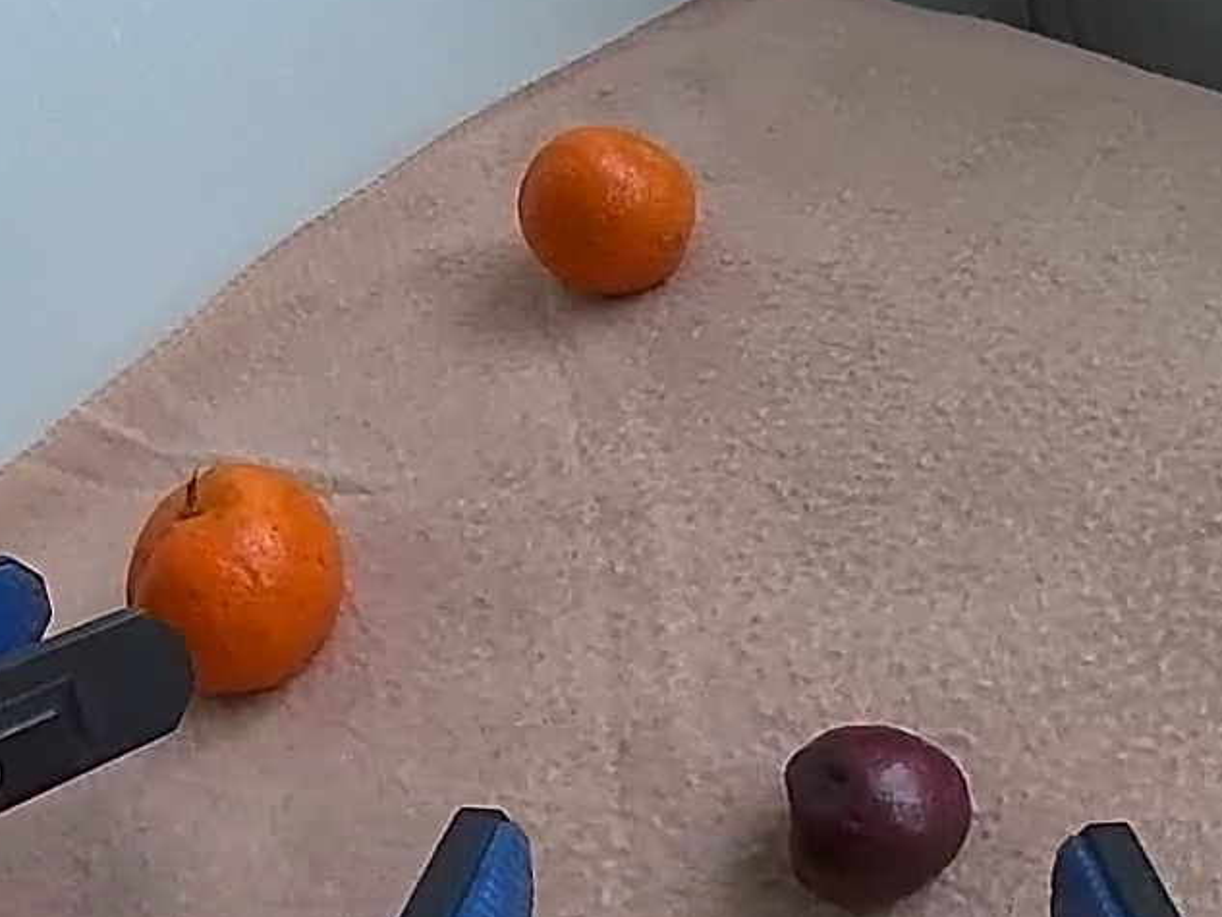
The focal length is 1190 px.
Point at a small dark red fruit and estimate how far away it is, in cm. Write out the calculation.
Pixel: (873, 807)
Edges: (872, 724), (885, 907)
Span in the image = √((885 − 872)² + (907 − 724)²) = 183 px
Physical span ≈ 2.4 cm
Depth = focal length × physical span / span in the image = 1190 × 2.4 / 183 = 15.6 cm
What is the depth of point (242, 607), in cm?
18.3
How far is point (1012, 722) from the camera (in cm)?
16.5
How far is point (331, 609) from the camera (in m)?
0.197
